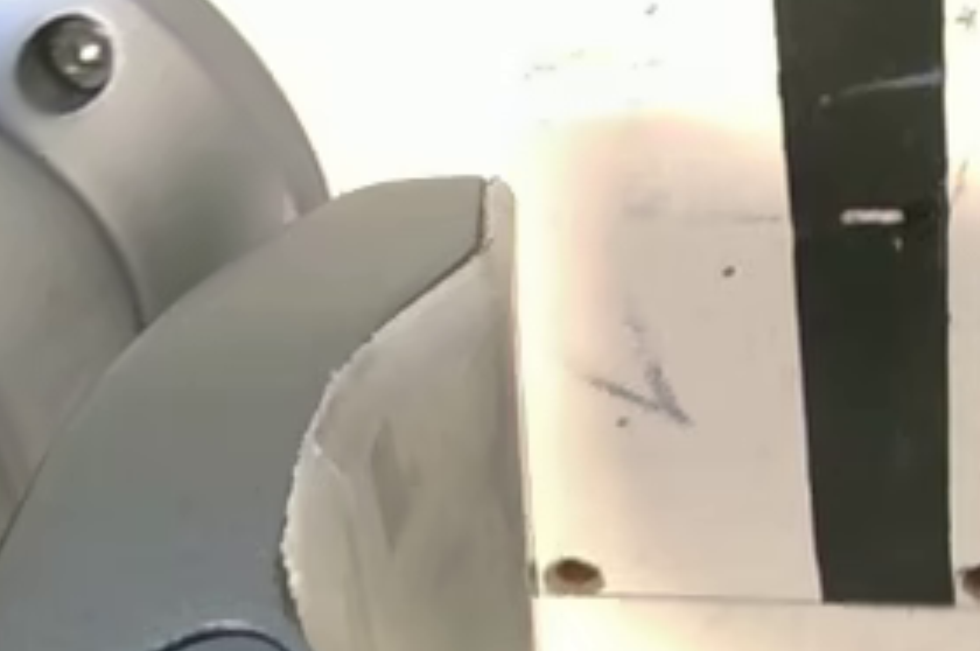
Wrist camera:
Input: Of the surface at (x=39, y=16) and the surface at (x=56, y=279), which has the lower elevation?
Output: the surface at (x=39, y=16)
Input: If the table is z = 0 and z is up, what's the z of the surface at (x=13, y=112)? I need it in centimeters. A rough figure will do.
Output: 2 centimetres
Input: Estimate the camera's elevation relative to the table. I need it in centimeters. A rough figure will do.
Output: 17 centimetres
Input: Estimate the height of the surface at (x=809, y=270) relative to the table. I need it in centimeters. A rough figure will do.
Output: 0 centimetres
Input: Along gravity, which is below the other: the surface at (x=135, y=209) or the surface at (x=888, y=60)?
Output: the surface at (x=888, y=60)
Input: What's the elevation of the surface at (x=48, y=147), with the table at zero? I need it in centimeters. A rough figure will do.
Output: 2 centimetres
